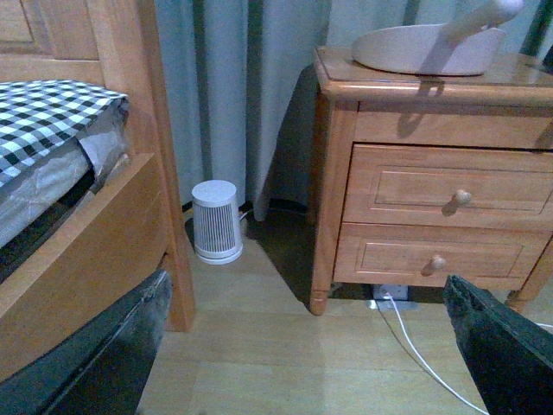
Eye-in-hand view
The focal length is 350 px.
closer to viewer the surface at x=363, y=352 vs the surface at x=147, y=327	The surface at x=147, y=327
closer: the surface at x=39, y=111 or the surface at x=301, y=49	The surface at x=39, y=111
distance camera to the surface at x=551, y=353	7 centimeters
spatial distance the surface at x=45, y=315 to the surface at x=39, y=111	21 centimeters
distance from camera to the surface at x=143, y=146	49 centimeters
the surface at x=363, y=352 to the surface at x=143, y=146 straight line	57 centimeters
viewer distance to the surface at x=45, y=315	28 centimeters
